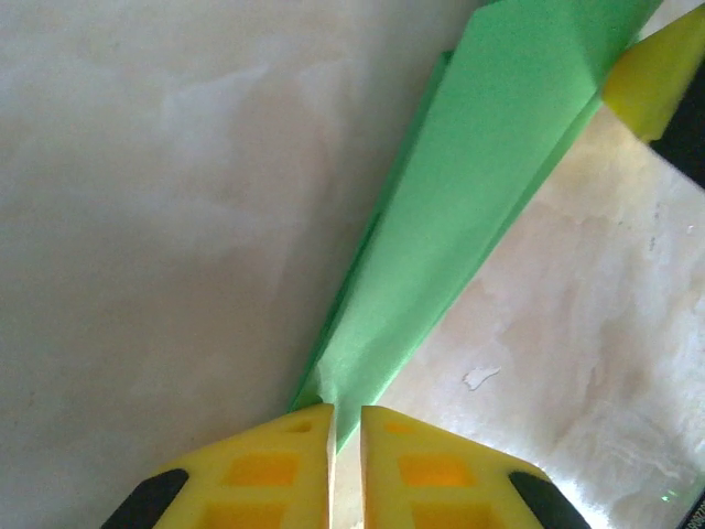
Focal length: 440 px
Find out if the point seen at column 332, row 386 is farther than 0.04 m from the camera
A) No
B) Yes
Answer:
B)
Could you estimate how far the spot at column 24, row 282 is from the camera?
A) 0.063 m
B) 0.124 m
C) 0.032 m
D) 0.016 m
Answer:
A)
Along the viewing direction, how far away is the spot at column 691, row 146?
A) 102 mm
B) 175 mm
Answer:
A)
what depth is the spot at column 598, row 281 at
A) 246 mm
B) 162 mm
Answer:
B)
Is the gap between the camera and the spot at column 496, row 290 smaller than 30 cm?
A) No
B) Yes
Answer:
B)
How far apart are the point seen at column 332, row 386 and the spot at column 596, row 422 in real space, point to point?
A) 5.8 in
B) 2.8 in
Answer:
A)
